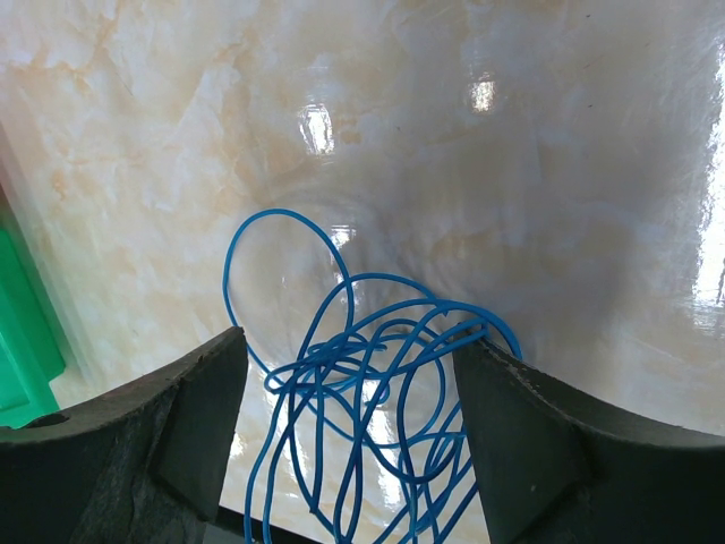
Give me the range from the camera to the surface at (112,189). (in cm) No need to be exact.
about 20 cm
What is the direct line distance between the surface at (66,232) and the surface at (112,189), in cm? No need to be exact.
about 6 cm
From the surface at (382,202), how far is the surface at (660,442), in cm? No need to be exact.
about 10 cm
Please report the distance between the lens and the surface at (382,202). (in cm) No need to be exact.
about 14 cm
